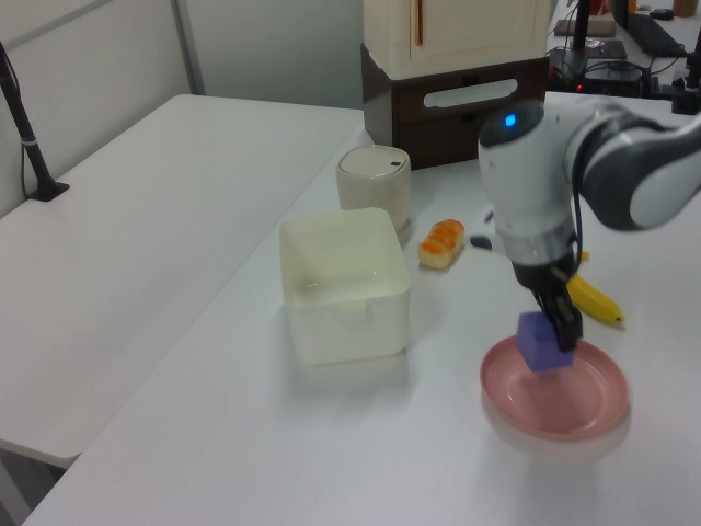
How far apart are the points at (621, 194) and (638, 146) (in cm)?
4.9
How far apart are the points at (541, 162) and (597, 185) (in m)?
0.06
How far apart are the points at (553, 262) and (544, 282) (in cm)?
2.8
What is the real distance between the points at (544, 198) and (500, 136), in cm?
8.7
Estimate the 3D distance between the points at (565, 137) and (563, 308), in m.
0.22
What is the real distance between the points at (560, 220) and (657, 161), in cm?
14.3
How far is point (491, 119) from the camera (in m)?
0.71
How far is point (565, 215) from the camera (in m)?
0.75
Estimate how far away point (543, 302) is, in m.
0.85
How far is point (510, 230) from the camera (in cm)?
76.0
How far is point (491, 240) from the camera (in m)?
0.81
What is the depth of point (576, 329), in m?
0.83
